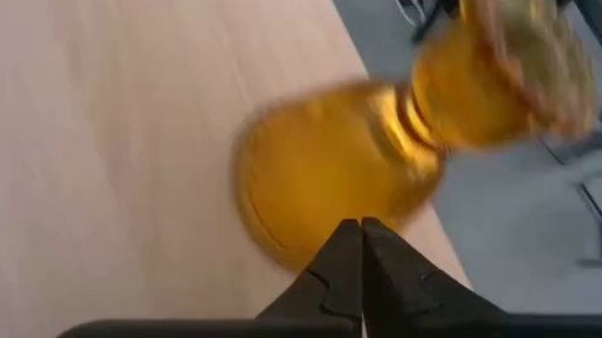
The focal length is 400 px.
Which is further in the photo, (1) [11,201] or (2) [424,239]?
(2) [424,239]

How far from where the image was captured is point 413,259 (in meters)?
0.079

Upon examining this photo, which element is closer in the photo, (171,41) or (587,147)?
(171,41)

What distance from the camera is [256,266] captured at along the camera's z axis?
0.132m

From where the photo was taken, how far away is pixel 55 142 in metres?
0.117

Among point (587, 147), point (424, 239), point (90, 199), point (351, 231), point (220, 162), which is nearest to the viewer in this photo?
point (351, 231)

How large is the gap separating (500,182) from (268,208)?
1.957 metres

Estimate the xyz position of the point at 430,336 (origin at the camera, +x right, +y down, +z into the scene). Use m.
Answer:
(0.018, 0.023, 0.054)

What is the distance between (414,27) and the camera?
77.35 inches

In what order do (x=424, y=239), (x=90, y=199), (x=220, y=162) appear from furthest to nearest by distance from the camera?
1. (x=424, y=239)
2. (x=220, y=162)
3. (x=90, y=199)

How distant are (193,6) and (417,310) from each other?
139 mm

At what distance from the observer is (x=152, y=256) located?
118mm

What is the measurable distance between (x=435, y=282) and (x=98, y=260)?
89 millimetres

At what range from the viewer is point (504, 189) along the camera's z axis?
183.2 cm

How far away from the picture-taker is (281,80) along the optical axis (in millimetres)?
163

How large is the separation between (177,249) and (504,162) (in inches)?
81.21

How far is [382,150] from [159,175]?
0.069m

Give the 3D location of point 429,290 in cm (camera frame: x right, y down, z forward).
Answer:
(2.1, 2.0, 6.6)

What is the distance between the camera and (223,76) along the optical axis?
0.151 m

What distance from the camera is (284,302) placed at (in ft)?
0.206

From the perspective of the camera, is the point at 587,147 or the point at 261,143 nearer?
the point at 261,143

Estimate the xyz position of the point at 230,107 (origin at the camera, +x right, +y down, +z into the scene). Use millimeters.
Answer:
(-25, -22, 148)

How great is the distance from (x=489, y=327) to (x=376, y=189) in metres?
0.077
